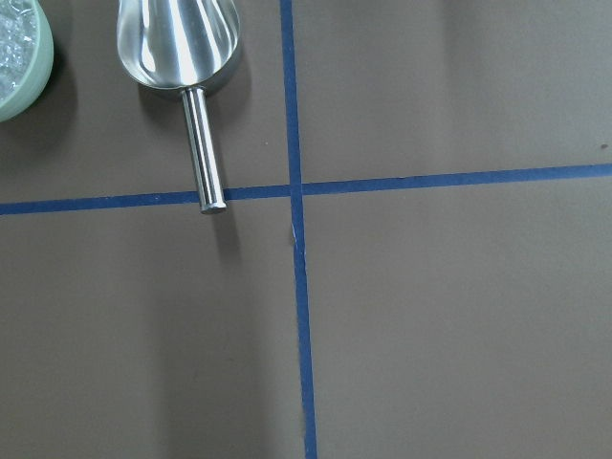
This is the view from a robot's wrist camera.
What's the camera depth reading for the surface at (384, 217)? Approximately 14.5 inches
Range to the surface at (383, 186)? Approximately 14.5 inches
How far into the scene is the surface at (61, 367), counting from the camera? Approximately 14.6 inches
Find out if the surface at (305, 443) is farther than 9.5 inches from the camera Yes
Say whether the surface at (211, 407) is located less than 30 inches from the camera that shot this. Yes
